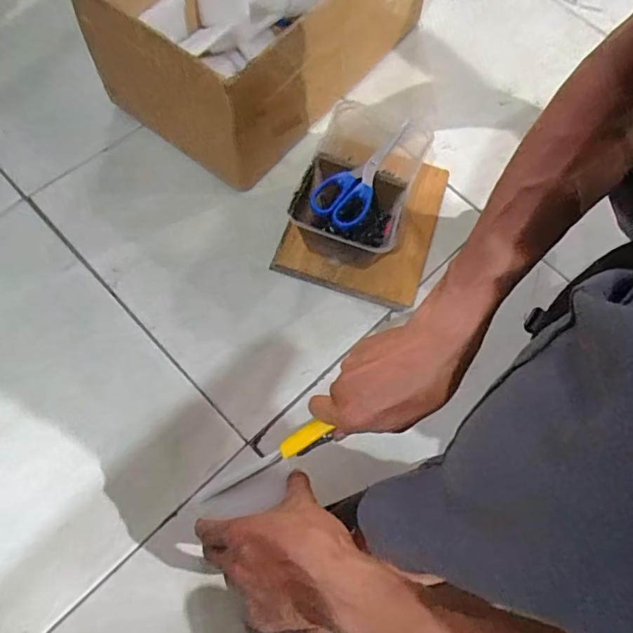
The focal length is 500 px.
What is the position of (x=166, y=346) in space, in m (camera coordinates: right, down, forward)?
(-0.162, 0.032, 0.537)

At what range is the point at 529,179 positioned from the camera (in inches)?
13.41

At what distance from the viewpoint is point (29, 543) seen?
460 mm

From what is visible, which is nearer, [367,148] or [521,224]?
[521,224]

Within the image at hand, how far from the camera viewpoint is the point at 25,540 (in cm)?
46.1

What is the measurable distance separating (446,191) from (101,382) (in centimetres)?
46.2

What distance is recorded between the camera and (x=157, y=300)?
558mm

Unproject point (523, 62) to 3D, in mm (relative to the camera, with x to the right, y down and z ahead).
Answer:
(298, -365, 716)

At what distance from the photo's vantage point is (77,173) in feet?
2.000

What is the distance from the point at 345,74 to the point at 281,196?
203mm

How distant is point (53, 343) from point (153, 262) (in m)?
0.136

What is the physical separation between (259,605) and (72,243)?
1.426 feet

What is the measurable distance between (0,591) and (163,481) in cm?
16.4

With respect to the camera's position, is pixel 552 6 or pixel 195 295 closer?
pixel 195 295

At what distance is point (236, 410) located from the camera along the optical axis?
1.685 ft

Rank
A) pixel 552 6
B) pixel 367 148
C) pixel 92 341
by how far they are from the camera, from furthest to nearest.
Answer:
pixel 552 6 > pixel 367 148 > pixel 92 341

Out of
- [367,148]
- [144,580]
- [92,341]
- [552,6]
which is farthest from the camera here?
[552,6]

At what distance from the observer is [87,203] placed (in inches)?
23.10

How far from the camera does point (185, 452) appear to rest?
1.633ft

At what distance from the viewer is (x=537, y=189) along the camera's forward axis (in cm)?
33.6

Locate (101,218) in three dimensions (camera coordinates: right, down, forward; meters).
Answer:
(-0.252, -0.115, 0.583)

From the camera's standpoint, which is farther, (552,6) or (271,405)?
(552,6)

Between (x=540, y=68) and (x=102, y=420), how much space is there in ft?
2.410
